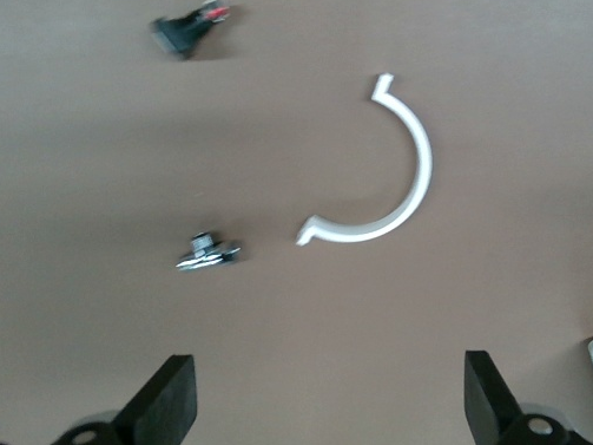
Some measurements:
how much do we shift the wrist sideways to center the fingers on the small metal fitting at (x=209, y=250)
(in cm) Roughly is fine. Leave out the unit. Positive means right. -15
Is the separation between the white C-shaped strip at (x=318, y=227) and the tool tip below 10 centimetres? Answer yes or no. No
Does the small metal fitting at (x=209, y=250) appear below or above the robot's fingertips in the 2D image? Above
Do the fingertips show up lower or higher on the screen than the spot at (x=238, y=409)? Higher
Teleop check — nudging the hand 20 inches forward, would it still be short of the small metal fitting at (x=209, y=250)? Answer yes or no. No
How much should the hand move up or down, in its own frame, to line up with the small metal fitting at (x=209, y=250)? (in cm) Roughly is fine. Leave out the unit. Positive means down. 3
